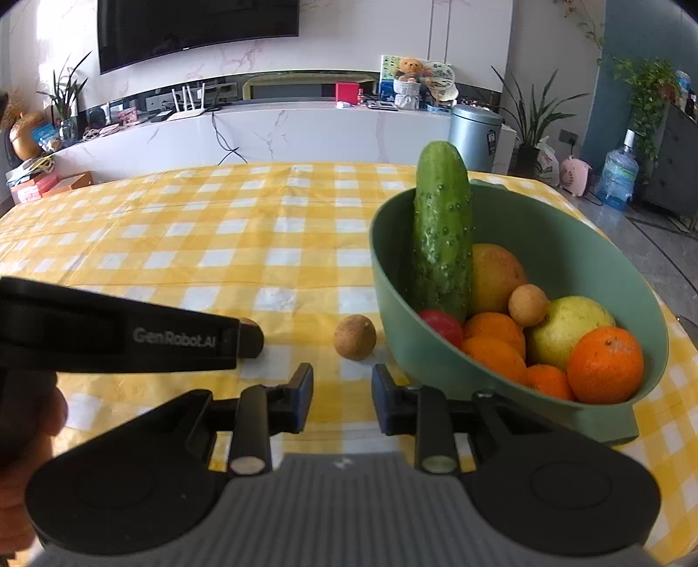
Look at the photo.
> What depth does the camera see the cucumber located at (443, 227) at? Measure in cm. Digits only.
17.5
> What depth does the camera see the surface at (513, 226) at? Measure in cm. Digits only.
23.6
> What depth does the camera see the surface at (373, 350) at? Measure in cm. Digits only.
20.9
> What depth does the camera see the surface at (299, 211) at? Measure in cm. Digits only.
34.8
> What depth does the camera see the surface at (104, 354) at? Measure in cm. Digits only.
6.3
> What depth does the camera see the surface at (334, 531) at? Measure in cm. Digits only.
4.0
